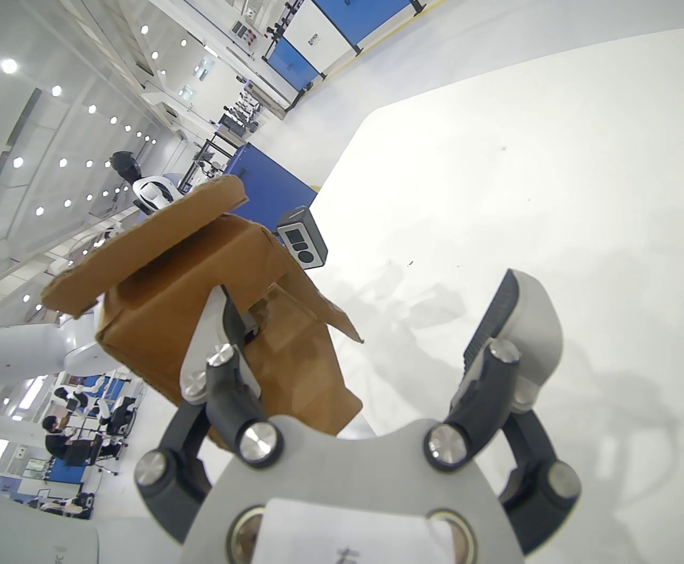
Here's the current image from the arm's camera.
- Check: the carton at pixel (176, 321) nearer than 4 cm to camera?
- Nope
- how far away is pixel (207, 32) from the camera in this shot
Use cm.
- Around 392.6 cm
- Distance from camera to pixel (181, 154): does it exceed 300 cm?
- Yep
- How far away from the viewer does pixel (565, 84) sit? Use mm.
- Around 331 mm
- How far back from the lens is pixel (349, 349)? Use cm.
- Around 39.5 cm
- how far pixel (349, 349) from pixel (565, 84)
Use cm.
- Around 48.3 cm
